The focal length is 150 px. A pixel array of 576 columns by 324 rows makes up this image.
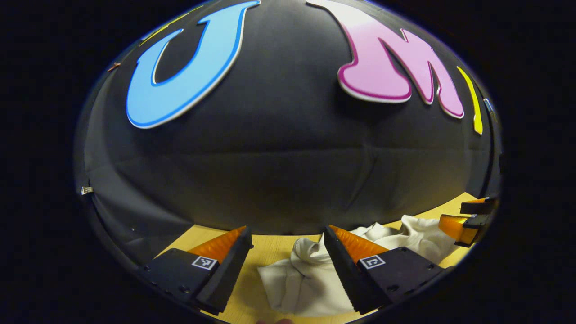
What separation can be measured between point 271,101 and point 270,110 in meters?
0.013

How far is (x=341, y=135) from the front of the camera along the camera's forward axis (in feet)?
0.532

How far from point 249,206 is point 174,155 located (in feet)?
0.560

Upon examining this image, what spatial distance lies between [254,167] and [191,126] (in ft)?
0.376

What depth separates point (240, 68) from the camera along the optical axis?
0.394 feet

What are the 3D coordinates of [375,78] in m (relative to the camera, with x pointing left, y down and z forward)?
(-0.099, -0.111, 0.113)

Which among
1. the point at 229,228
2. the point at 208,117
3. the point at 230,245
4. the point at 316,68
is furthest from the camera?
the point at 229,228

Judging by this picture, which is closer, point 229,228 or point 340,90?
point 340,90

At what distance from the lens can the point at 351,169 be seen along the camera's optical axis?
0.189 metres

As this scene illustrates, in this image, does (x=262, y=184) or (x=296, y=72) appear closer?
(x=296, y=72)

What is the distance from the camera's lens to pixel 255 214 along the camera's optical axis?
26.2 centimetres

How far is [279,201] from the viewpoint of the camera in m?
0.234

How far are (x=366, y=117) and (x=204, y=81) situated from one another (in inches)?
7.90

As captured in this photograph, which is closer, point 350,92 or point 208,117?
point 350,92

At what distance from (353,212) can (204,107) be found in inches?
12.48

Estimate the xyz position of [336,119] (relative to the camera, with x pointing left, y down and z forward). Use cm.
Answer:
(-5.6, -6.0, 15.1)

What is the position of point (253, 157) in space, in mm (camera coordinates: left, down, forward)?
(46, -10, 185)

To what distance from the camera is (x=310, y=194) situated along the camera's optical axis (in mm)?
221

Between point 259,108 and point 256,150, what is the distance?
61 mm

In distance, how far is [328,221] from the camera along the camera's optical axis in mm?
266

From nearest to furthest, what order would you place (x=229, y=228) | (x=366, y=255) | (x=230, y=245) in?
(x=366, y=255), (x=230, y=245), (x=229, y=228)

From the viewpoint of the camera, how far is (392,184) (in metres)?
0.203

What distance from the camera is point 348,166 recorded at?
0.187m
